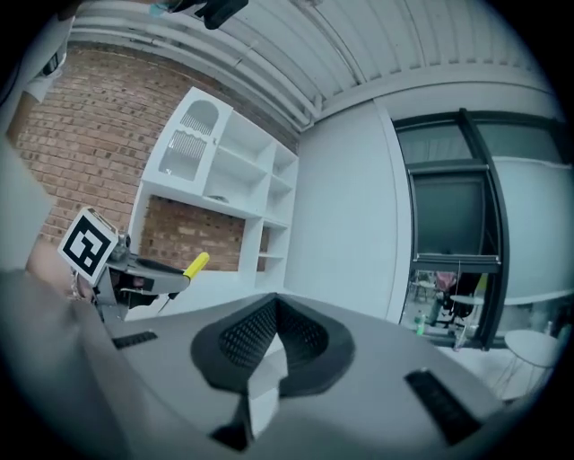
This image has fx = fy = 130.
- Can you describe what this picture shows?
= A fisheye view from a gripper shows a room with a brick wall, a white shelving unit, a dark-framed window and another device with a black-and-white square marker on the left.
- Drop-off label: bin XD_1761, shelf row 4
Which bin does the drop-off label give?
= The label gives bin XD_1761.
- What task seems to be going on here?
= Possibly handling a yellow-ended object with grippers
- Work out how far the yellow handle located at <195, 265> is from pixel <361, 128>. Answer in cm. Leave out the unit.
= 163.2
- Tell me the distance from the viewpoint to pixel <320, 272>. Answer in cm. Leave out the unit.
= 111.7
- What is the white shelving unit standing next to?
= It is next to a brick wall.
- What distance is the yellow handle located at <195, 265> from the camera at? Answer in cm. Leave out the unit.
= 20.8
